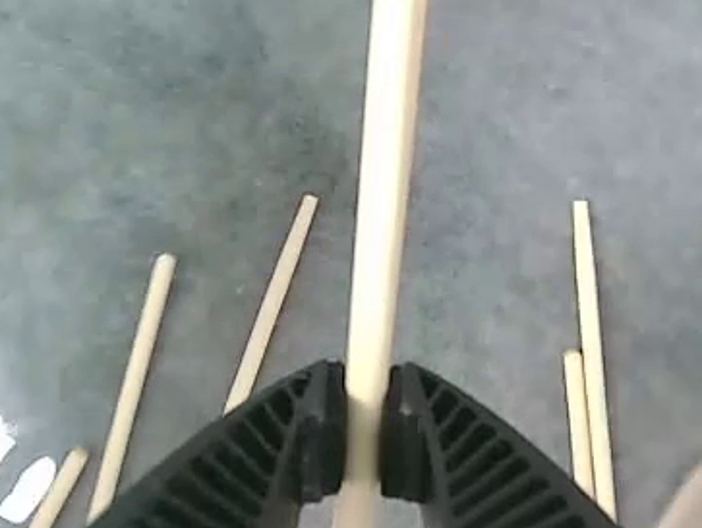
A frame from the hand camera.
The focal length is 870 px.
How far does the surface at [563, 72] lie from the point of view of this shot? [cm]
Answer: I'd say 27.4 cm.
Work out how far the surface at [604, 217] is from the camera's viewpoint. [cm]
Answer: Somewhere near 26.9 cm.
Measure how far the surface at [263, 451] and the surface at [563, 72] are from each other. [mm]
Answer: 198 mm or so.
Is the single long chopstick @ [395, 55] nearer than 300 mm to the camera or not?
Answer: Yes
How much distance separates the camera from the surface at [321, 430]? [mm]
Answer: Maybe 121 mm.
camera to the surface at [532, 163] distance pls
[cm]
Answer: Its depth is about 27.2 cm.
